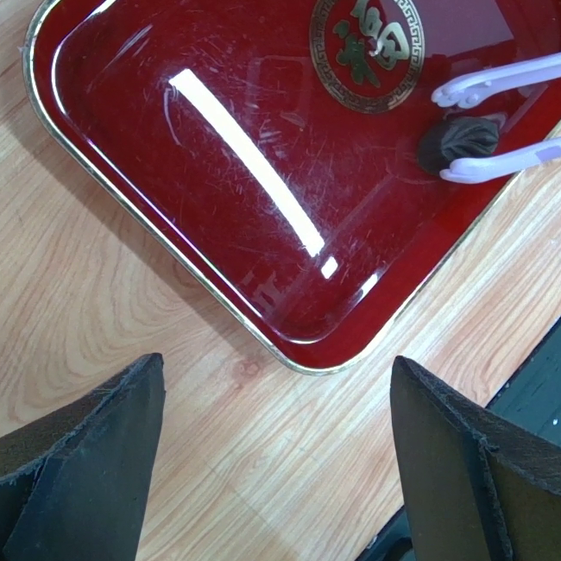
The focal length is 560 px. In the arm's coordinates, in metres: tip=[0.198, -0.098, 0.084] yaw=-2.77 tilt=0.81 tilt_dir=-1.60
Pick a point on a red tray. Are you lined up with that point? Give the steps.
Red tray: pixel (216, 92)
Spot straight below the gripper: (200, 322)
Gap right in the picture: about 0.005 m
Gap up in the picture: about 0.087 m
Picture right, in the arm's axes = (cos(yaw), sin(yaw)) = (cos(-2.77), sin(-2.77)) = (-0.932, -0.363)
Picture up, in the arm's axes = (-sin(yaw), cos(yaw)) = (0.363, -0.932)
Move = gap right * picture right + gap up * picture up = 0.005 * (-0.932, -0.363) + 0.087 * (0.363, -0.932) = (0.027, -0.083) m
Goal = tip + move = (0.198, -0.098) + (0.027, -0.083) = (0.225, -0.181) m
Distance to move = sqrt(0.027^2 + (-0.083)^2) = 0.087 m
Lined up (within 0.02 m)? 0.087 >= 0.02, so no
